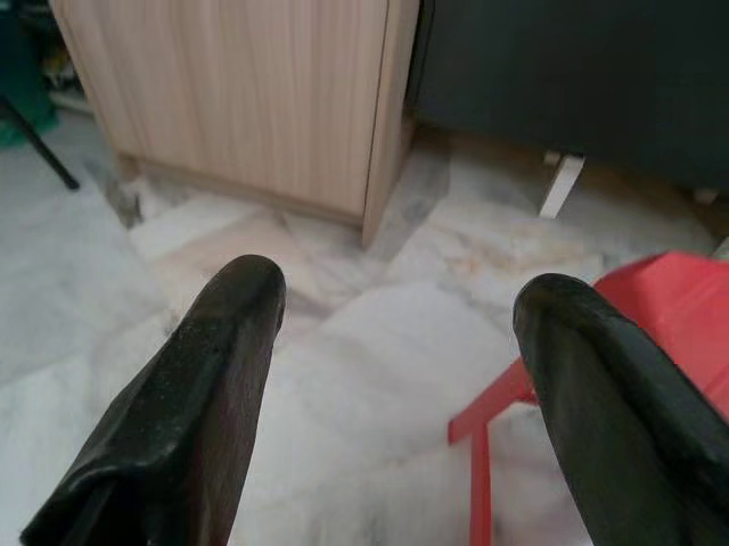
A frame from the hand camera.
1. How far apart, point to point, are the stool at (638, 307) and the spot at (373, 209) (millimetres)? Number only.
584
2. ok so the spot at (459, 242) and the stool at (638, 307), which one is further away from the camera in this shot
spot at (459, 242)
3. Is it more than 300 millimetres from the camera to the spot at (423, 420)? Return a boolean.
true
4. Depth reading at the spot at (373, 209) (millimetres)? Number only.
864
5. So how far away from us is the spot at (353, 65) in this picture (millimetres)? Number only.
668
6. the camera and the spot at (457, 325) more than 500 millimetres apart? Return a boolean.
true
7. What is the distance between the spot at (423, 420) and the spot at (457, 325), measured point to point (millimetres)? Number only.
196
